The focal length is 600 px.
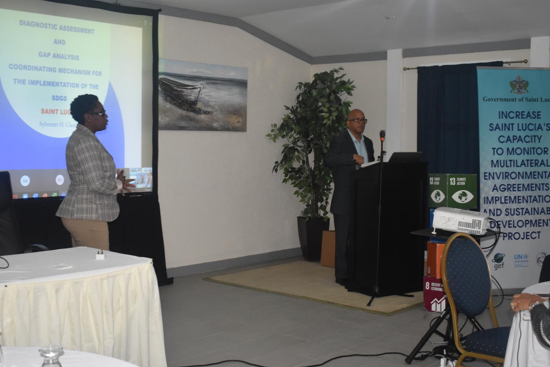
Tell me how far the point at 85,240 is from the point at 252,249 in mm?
3582

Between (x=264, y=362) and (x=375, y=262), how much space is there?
6.10ft

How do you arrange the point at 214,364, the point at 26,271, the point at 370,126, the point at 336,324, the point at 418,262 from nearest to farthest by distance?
1. the point at 26,271
2. the point at 214,364
3. the point at 336,324
4. the point at 418,262
5. the point at 370,126

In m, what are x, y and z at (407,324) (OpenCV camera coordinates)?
(1.04, 1.11, 4.73)

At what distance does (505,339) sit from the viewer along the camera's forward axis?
9.64 ft

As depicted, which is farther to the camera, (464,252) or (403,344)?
(403,344)

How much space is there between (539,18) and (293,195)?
11.5ft

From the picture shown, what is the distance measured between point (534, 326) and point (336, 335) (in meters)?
2.22

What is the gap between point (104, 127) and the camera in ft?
13.0

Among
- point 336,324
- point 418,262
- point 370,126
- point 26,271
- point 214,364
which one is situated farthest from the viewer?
point 370,126

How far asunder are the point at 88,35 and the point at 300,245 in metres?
3.82

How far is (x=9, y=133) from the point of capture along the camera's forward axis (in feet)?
16.3

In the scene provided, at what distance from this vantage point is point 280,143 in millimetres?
7580

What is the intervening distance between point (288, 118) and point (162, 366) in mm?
4663

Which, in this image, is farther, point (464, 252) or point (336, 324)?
point (336, 324)

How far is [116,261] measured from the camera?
3.05 m

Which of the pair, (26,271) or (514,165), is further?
(514,165)

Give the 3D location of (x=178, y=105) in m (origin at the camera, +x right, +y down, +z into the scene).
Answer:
(-1.01, -0.81, 6.29)

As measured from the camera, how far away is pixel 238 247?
7.10m

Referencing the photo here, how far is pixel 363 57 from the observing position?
7593 mm

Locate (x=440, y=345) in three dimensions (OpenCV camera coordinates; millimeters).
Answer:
(1094, 1069, 3972)

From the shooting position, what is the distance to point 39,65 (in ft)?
16.7

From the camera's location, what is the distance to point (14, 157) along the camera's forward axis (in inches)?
197
